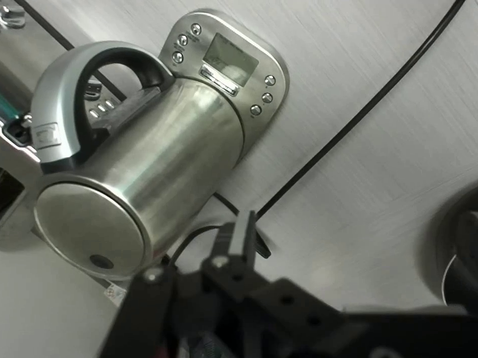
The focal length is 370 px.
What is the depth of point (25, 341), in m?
0.572
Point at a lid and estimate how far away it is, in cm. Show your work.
Location: (86, 225)
Edge pixels: (38, 196), (141, 263)
Size in the image = √((141 - 38)² + (263 - 196)²) = 123 px
Physical size ≈ 11.0 cm
Distance from the camera = focal length · physical size / size in the image = 370 · 11.0 / 123 = 33.1 cm
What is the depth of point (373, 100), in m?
0.470
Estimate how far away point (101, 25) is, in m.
0.499
